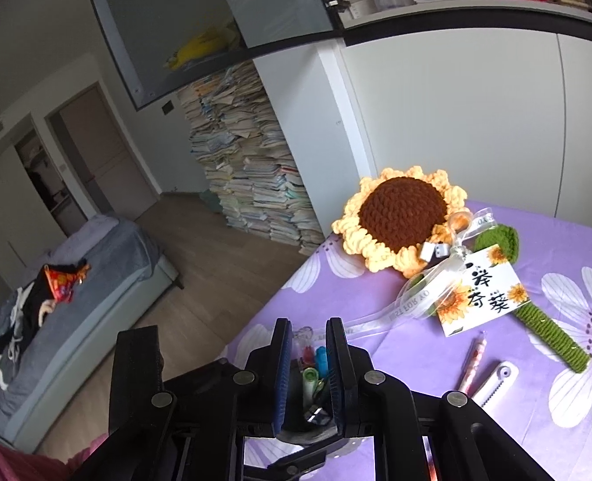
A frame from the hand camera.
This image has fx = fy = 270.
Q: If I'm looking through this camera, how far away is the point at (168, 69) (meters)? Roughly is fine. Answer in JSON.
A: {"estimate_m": 0.34}
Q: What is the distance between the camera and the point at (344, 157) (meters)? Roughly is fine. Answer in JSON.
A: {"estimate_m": 0.73}
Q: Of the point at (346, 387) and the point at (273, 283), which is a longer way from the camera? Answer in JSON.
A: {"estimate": "point at (273, 283)"}
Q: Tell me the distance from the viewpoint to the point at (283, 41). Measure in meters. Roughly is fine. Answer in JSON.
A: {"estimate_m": 0.44}
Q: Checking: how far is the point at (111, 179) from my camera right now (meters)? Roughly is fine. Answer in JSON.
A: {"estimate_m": 3.07}
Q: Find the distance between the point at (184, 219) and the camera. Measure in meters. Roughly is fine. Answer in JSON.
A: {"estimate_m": 2.37}
